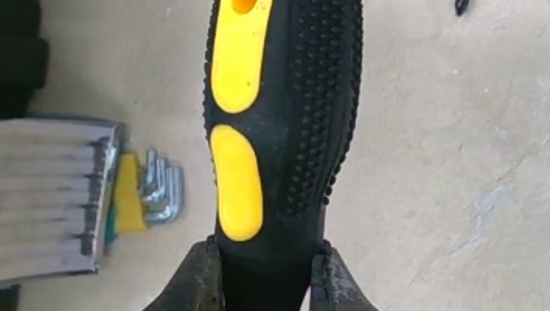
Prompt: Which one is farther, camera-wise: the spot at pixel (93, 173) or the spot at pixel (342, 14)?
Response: the spot at pixel (93, 173)

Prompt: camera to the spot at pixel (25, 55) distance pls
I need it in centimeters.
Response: 28.0 centimetres

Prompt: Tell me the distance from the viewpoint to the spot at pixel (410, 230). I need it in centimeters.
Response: 26.2 centimetres

